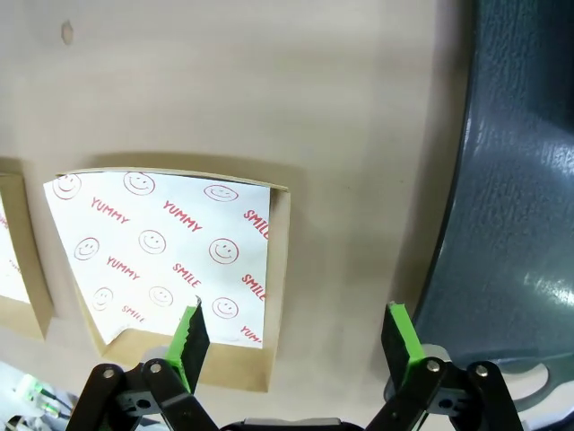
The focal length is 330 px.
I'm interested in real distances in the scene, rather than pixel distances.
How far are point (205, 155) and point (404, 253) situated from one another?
127 millimetres

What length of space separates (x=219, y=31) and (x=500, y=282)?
0.751 feet

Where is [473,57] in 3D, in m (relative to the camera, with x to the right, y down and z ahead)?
(0.096, -0.087, 0.137)

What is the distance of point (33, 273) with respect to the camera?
7.58 inches

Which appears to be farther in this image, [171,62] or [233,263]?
[233,263]

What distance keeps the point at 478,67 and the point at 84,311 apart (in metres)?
0.28

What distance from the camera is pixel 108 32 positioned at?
5.40 inches

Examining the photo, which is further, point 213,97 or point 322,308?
point 322,308

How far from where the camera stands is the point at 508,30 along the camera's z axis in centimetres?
12.7

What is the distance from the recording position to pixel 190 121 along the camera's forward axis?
6.24 inches

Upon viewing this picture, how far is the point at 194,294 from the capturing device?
200mm

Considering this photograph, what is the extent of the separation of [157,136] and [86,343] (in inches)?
7.80

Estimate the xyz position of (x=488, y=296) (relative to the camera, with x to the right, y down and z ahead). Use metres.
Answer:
(0.136, 0.051, 0.193)

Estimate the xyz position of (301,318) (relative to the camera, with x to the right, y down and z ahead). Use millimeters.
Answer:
(7, 62, 206)

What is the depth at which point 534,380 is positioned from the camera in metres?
0.22

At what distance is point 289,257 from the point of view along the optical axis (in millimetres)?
189

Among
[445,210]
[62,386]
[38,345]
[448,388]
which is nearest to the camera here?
[448,388]

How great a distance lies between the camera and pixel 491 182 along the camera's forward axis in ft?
0.53

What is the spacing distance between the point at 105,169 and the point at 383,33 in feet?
0.51

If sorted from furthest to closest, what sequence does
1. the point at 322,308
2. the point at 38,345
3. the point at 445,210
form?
the point at 38,345 > the point at 322,308 > the point at 445,210

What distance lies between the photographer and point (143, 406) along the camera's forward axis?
0.08 m

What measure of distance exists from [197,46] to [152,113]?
43mm

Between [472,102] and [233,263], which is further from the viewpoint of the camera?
[233,263]
